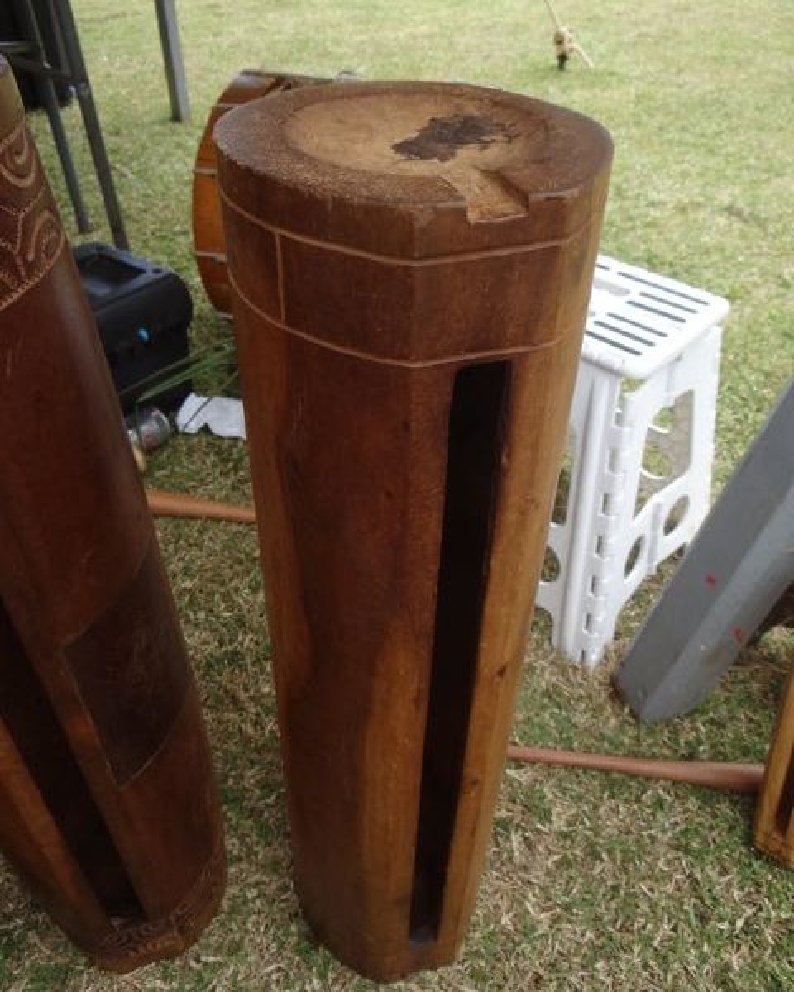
1. Determine the distance from the wooden drum with carvings at (x=401, y=467) to the black plastic case at (x=138, y=319).
The straight-line distance between the wooden drum with carvings at (x=401, y=467) and the black plastic case at (x=138, y=319) is 110 cm.
2. Find the depth of the wooden drum with carvings at (x=401, y=467).
Along the camera's viewing axis, the wooden drum with carvings at (x=401, y=467) is 102 cm out.
3. Is the camera more than 70 cm away from the white plastic step stool? Reply YES or NO.
YES
